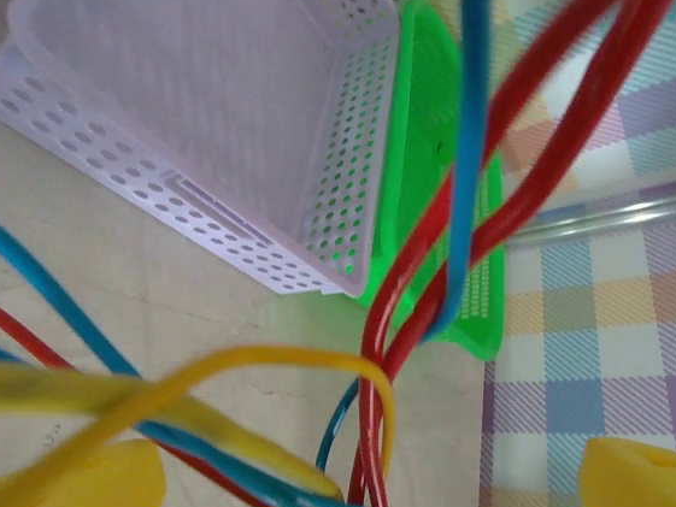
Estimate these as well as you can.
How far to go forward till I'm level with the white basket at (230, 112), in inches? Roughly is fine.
About 13 in.

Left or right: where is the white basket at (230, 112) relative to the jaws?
Left.

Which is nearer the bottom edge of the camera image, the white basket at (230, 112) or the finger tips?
The finger tips.

